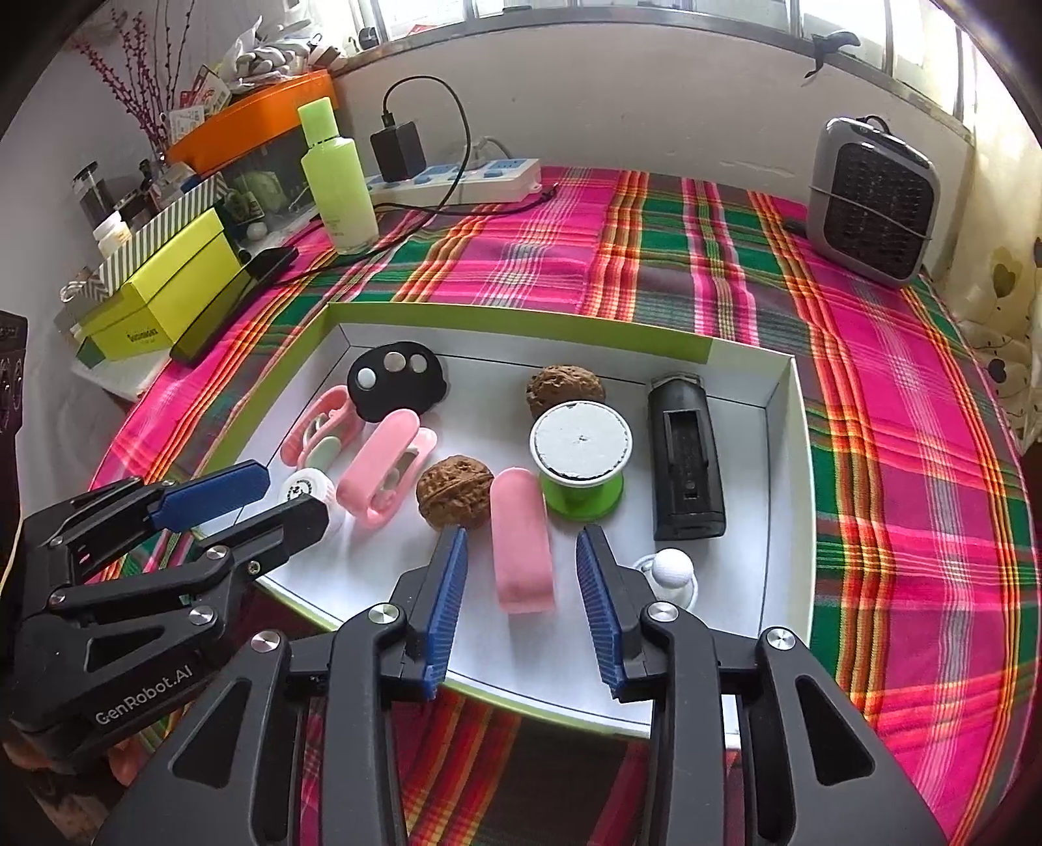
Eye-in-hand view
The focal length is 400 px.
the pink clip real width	1.8 cm
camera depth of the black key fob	17.7 cm
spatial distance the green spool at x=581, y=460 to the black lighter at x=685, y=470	3.9 cm
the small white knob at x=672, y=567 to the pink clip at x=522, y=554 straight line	4.5 cm
